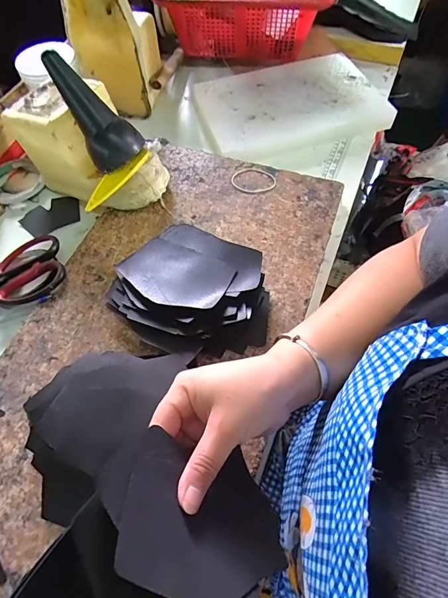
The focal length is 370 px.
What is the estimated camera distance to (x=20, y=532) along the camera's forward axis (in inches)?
12.73

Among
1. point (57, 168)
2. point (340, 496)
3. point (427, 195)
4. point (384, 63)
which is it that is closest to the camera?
point (340, 496)

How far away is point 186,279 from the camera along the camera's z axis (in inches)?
15.43

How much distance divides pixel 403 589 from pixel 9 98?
712mm

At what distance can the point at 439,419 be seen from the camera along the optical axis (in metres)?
0.168

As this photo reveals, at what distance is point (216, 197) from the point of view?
1.683ft

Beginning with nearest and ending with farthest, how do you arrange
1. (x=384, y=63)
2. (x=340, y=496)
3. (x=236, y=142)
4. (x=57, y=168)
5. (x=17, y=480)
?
(x=340, y=496) → (x=17, y=480) → (x=57, y=168) → (x=236, y=142) → (x=384, y=63)

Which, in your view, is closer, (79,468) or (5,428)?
(79,468)

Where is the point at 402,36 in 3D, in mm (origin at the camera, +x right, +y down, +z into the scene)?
(337, -495, 700)

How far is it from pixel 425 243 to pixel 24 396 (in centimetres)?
40.7

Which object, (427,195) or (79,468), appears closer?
(79,468)

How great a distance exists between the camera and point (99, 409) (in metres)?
0.322

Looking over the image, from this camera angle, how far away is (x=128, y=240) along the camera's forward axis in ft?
1.584

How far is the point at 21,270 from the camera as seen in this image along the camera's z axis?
465 mm

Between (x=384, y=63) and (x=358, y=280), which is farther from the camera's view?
(x=384, y=63)

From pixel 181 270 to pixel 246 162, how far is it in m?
0.238

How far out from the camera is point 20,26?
1.210m

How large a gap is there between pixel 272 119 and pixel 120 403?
0.494 metres

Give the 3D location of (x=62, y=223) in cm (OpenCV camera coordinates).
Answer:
(-23.1, -10.9, 53.3)

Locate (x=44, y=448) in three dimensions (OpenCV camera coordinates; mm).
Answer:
(-155, 129, 321)

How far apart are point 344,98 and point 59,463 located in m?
0.660

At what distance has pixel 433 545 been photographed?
158mm

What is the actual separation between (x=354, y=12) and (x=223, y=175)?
0.471m
